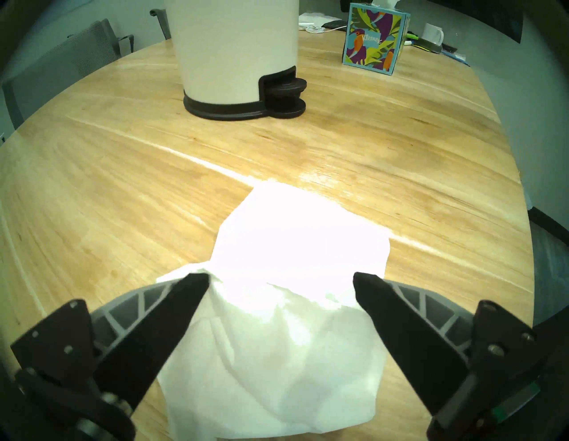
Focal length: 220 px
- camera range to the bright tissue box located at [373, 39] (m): 0.37
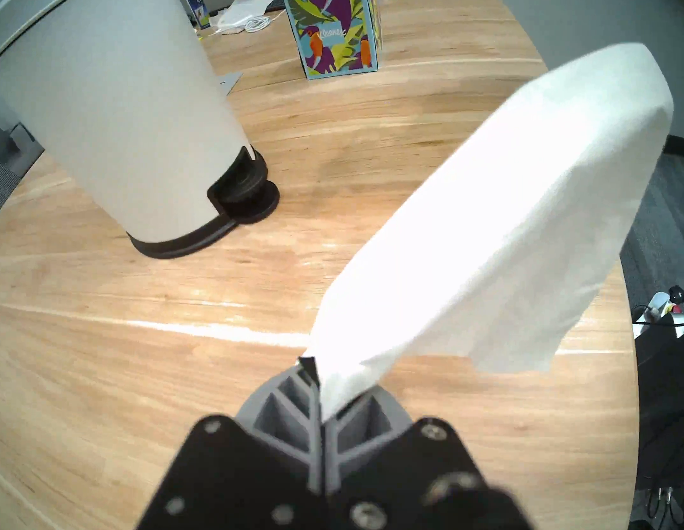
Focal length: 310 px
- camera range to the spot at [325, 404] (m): 0.09
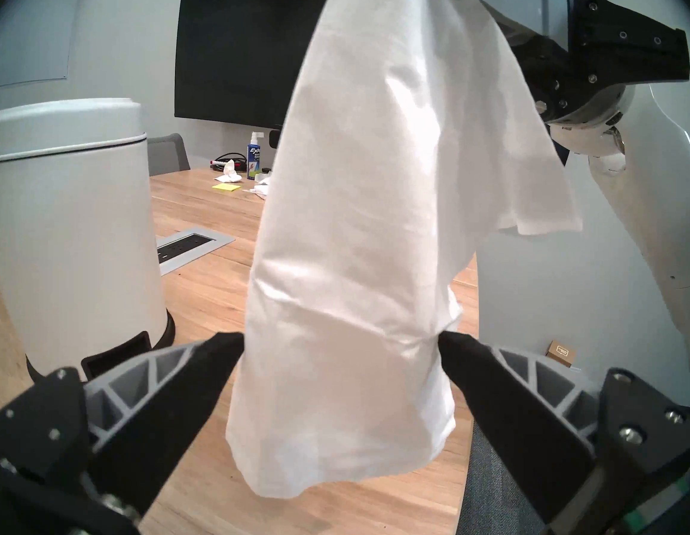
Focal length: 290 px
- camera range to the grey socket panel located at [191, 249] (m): 0.56
